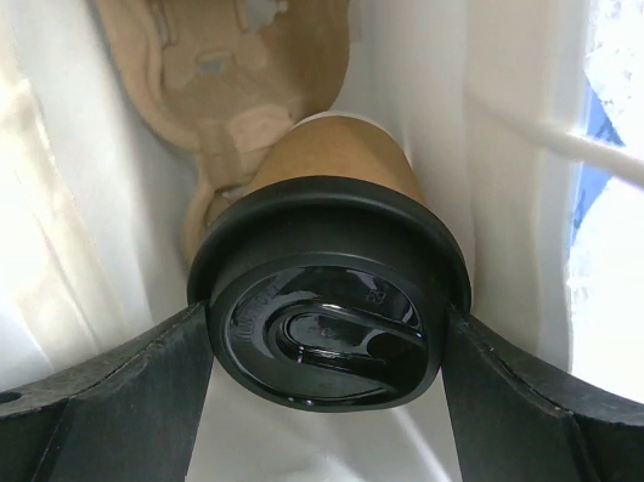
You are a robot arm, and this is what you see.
breadth of the black lid	7.3 cm.
the black lid camera distance	12.7 cm.
